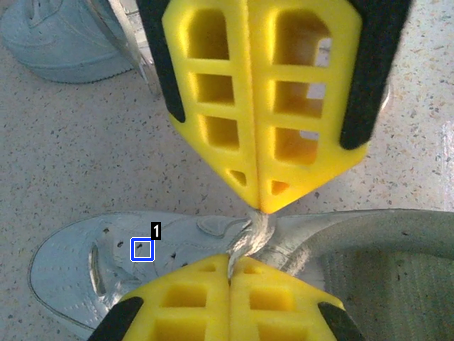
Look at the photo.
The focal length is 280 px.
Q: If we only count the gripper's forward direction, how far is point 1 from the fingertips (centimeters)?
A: 3.9 cm
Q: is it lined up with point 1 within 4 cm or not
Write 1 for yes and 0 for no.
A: 0
